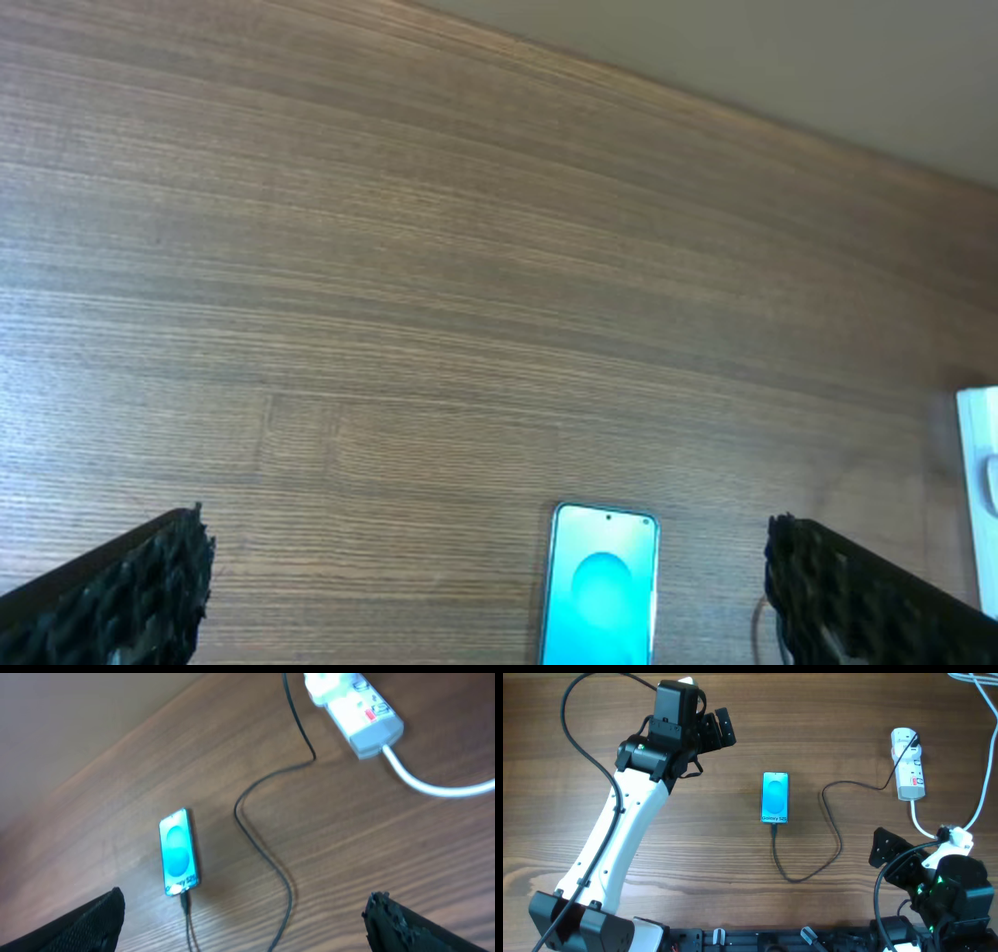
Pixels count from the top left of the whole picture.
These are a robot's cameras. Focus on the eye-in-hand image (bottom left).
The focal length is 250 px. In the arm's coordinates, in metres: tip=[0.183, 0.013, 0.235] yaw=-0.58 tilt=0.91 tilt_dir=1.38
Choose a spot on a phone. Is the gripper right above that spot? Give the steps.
Phone: at (178, 853)
Going straight down, the gripper lands at: (336, 911)
Offset right in the image ~ -0.251 m
Offset up in the image ~ 0.095 m
Image right, in the arm's axes = (cos(yaw), sin(yaw)) = (cos(-0.58), sin(-0.58)) = (0.836, -0.548)
Image up, in the arm's axes = (-sin(yaw), cos(yaw)) = (0.548, 0.836)
Move = offset right * image right + offset up * image up = -0.251 * (0.836, -0.548) + 0.095 * (0.548, 0.836) = (-0.158, 0.217) m
Target = tip + move = (0.183, 0.013) + (-0.158, 0.217) = (0.025, 0.230) m
Length of the move = sqrt((-0.158)**2 + 0.217**2) = 0.268 m
Lined up (within 0.02 m)? 0.268 >= 0.02, so no
